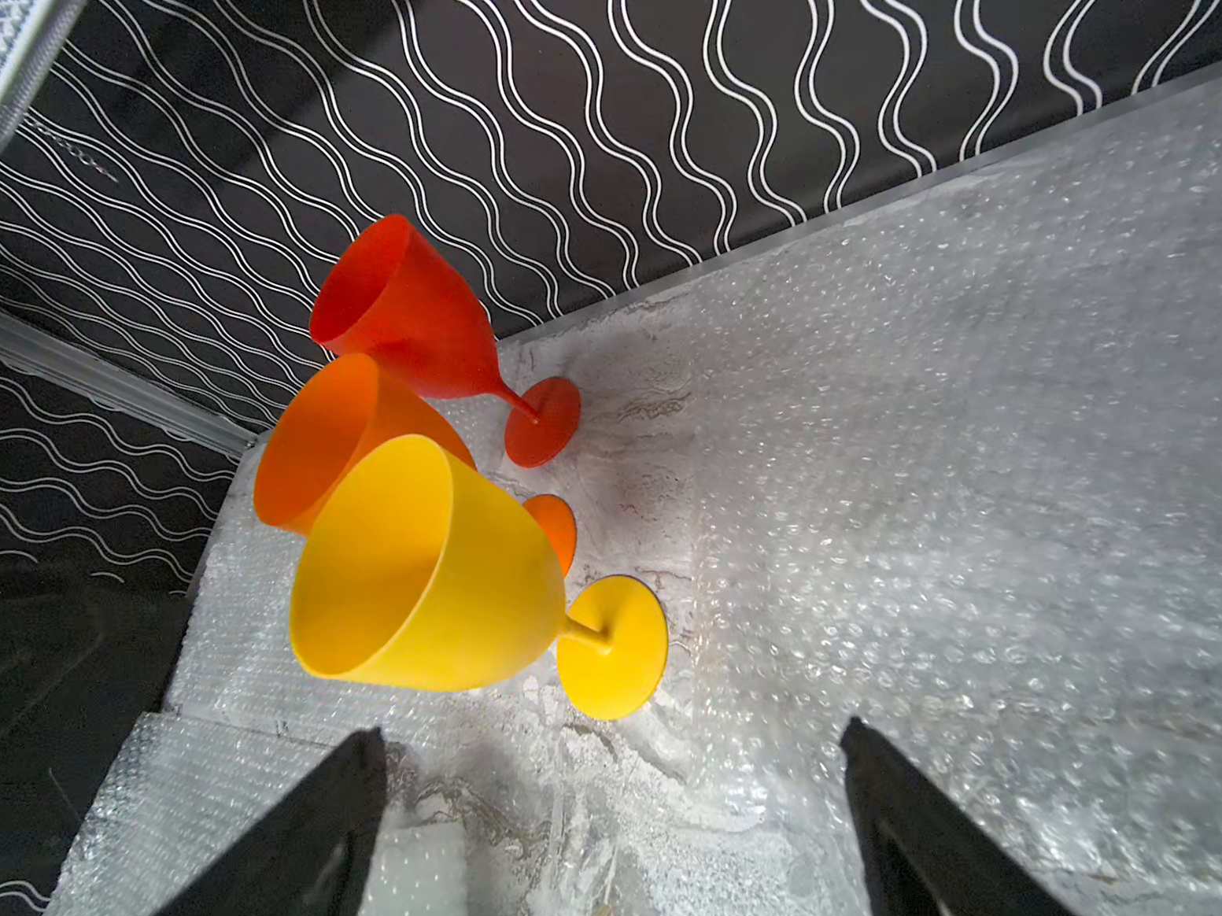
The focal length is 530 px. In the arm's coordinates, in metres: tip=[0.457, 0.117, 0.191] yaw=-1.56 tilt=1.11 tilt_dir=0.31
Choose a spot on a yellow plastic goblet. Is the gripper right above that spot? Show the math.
Yellow plastic goblet: pixel (397, 522)
Going straight down, the gripper lands at: (837, 801)
Offset right in the picture ≈ -0.134 m
Offset up in the picture ≈ 0.093 m
Picture right, in the arm's axes = (cos(yaw), sin(yaw)) = (cos(-1.56), sin(-1.56)) = (0.011, -1.000)
Picture up, in the arm's axes = (-sin(yaw), cos(yaw)) = (1.000, 0.011)
Move = offset right * picture right + offset up * picture up = -0.134 * (0.011, -1.000) + 0.093 * (1.000, 0.011) = (0.092, 0.135) m
New position = tip + move = (0.457, 0.117) + (0.092, 0.135) = (0.549, 0.252) m
Distance to move = sqrt(0.092^2 + 0.135^2) = 0.163 m
Lined up (within 0.02 m)? 0.163 >= 0.02, so no
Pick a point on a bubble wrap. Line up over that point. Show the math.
Bubble wrap: pixel (984, 460)
Going straight down, the gripper lands at: (837, 801)
Offset right in the picture ≈ 0.093 m
Offset up in the picture ≈ 0.127 m
Picture right, in the arm's axes = (cos(yaw), sin(yaw)) = (cos(-1.56), sin(-1.56)) = (0.011, -1.000)
Picture up, in the arm's axes = (-sin(yaw), cos(yaw)) = (1.000, 0.011)
Move = offset right * picture right + offset up * picture up = 0.093 * (0.011, -1.000) + 0.127 * (1.000, 0.011) = (0.128, -0.092) m
New position = tip + move = (0.457, 0.117) + (0.128, -0.092) = (0.585, 0.025) m
Distance to move = sqrt(0.128^2 + (-0.092)^2) = 0.158 m
Lined up already (within 0.02 m)? 0.158 >= 0.02, so no
